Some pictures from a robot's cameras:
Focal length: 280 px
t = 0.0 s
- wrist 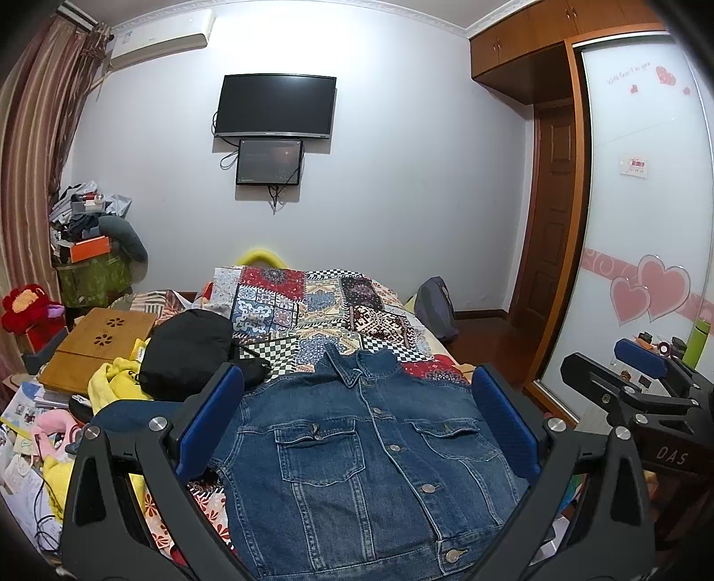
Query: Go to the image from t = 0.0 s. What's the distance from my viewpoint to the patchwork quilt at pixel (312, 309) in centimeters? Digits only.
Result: 92.3
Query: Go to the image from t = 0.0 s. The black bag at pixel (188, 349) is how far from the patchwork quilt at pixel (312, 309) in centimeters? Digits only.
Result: 49.2
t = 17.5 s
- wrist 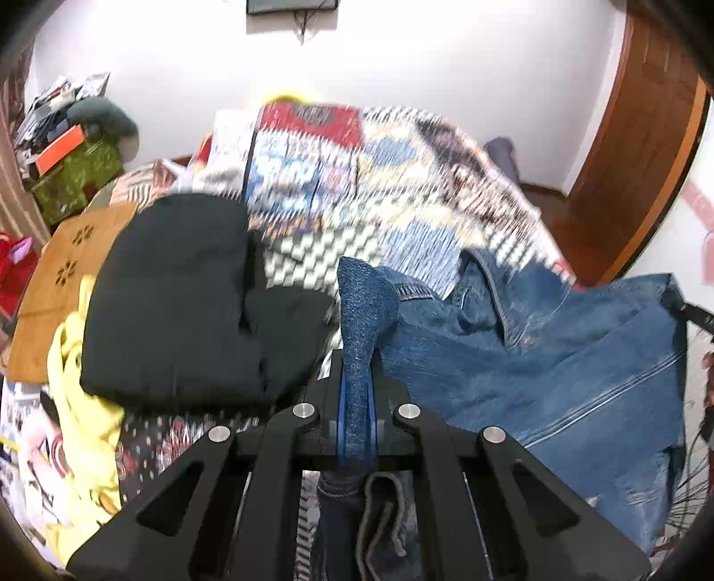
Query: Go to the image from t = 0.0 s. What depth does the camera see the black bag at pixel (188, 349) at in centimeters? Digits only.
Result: 47.5
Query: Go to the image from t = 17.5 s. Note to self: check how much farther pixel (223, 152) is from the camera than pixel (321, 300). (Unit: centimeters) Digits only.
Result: 15.8
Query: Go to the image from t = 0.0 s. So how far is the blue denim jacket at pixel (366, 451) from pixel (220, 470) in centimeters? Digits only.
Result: 20.6
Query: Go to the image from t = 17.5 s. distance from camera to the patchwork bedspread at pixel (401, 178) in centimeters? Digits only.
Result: 48.8
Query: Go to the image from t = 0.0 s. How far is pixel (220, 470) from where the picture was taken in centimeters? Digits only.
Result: 27.6
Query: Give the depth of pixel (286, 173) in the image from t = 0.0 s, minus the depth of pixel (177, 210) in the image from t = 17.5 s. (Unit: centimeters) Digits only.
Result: 119.9
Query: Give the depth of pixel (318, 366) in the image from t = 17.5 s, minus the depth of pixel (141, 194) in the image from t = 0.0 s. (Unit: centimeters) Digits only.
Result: -106.6
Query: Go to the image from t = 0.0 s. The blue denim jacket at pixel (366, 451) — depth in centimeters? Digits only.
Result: 33.1
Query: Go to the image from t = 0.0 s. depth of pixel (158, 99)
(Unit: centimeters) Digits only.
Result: 110.4
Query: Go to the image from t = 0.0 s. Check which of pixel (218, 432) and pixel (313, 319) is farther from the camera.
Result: pixel (313, 319)
